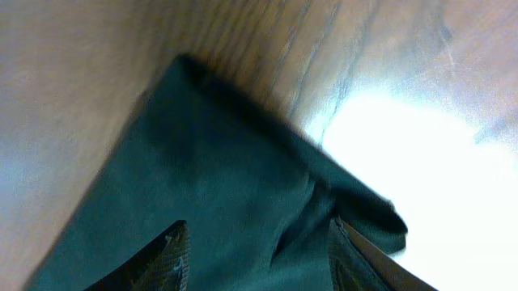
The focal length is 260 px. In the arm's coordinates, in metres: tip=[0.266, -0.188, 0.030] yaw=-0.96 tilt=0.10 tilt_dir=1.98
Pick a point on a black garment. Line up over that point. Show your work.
Black garment: at (211, 166)
Spot straight below the gripper: (267, 166)
Gap right in the image ≈ -0.032 m
Gap up in the image ≈ -0.002 m
Image right, in the arm's axes = (cos(yaw), sin(yaw)) = (cos(-0.96), sin(-0.96)) = (0.574, -0.819)
Image up, in the arm's axes = (-sin(yaw), cos(yaw)) = (0.819, 0.574)
Move = gap right * image right + gap up * image up = -0.032 * (0.574, -0.819) + (-0.002) * (0.819, 0.574) = (-0.020, 0.025) m
New position = tip + move = (0.266, -0.188) + (-0.020, 0.025) = (0.246, -0.163) m
Distance to move = sqrt((-0.020)^2 + 0.025^2) = 0.032 m
Lined up before moving (within 0.02 m)? 0.032 >= 0.02, so no
